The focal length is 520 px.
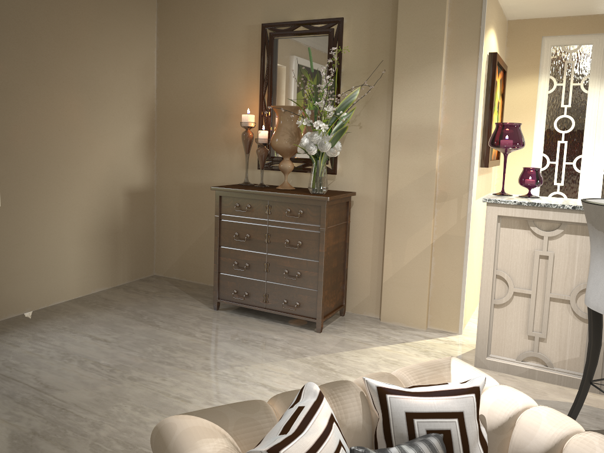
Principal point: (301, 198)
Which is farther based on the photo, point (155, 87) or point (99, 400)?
point (155, 87)

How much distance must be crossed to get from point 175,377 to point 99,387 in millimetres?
330

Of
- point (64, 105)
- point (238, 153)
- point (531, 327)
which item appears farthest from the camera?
point (238, 153)

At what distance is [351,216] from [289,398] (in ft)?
7.54

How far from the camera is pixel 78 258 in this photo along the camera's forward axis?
11.6 feet

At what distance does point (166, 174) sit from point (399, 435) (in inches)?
130

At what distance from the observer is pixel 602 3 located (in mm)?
3357

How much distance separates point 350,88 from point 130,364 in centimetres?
205

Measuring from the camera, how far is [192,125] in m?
3.93

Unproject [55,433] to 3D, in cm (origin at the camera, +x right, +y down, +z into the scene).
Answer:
(-92, 88, 195)

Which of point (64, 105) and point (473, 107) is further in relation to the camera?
point (64, 105)

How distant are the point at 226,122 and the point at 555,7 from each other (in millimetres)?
2373

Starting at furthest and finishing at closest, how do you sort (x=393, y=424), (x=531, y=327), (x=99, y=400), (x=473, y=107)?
1. (x=473, y=107)
2. (x=531, y=327)
3. (x=99, y=400)
4. (x=393, y=424)

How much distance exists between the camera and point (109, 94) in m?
3.66

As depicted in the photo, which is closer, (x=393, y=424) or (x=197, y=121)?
(x=393, y=424)

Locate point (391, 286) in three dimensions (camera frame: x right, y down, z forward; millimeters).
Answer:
(560, 547, 3253)

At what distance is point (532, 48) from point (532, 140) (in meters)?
0.67

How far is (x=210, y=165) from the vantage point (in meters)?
3.88

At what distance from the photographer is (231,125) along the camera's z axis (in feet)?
12.4

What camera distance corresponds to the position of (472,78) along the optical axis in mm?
2998

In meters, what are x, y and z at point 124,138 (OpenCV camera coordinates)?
(-1.30, -0.44, 3.82)

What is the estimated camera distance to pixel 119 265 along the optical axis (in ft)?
12.7

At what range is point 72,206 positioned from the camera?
346 centimetres
